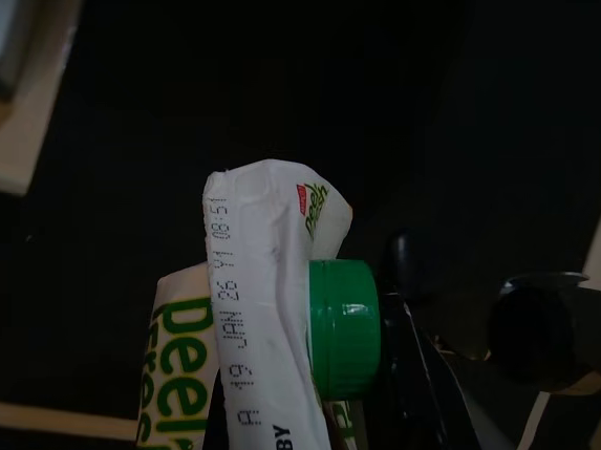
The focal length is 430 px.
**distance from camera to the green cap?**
7.2 cm.

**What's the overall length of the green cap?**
2.5 cm.

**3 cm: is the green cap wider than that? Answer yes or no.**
No.

